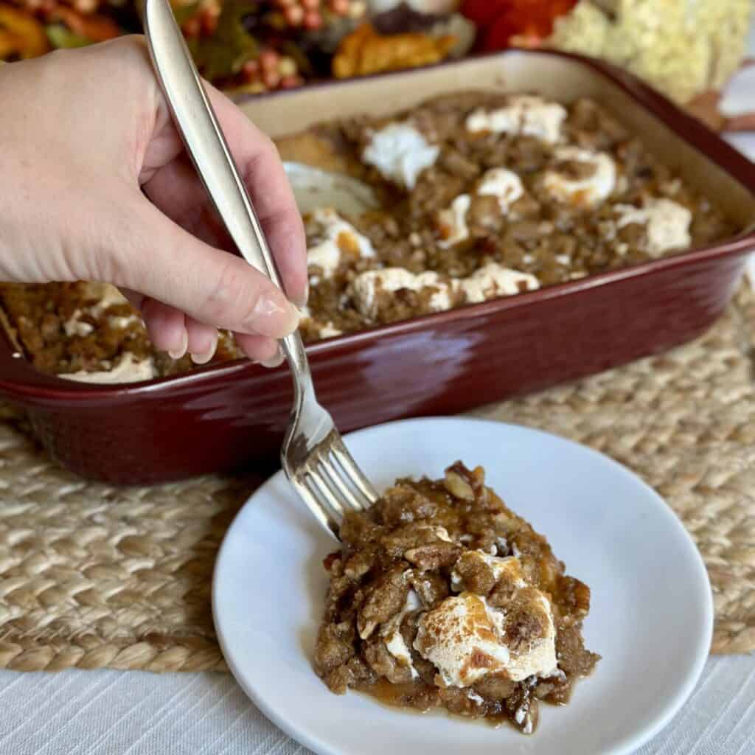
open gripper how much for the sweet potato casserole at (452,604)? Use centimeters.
8.8 cm
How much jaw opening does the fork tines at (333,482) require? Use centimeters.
2.3 cm
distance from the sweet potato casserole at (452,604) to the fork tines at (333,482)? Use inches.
3.0 in
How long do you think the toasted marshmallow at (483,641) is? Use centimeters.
4.2 cm
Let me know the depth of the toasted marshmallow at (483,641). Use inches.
18.3 in
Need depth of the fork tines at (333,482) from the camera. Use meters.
0.529 m
